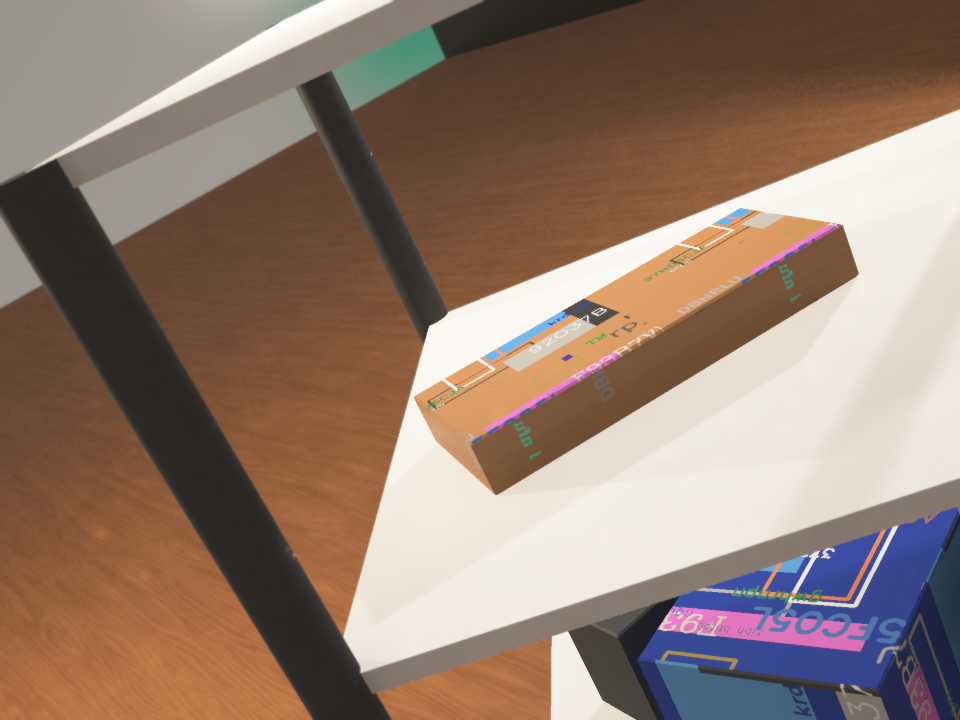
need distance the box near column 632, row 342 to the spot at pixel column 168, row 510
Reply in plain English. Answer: Best guess: 1559 mm.
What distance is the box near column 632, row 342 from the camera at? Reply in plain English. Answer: Depth: 367 mm.
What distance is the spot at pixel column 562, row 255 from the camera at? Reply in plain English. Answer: The spot at pixel column 562, row 255 sits about 2105 mm away.
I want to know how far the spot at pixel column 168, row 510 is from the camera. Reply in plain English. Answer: The camera is 1807 mm from the spot at pixel column 168, row 510.
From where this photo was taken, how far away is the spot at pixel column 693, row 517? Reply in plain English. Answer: 301 mm.
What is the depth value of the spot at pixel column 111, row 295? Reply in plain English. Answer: It's roughly 257 mm from the lens.
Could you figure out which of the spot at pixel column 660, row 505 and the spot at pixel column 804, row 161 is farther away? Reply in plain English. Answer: The spot at pixel column 804, row 161 is the more distant one.
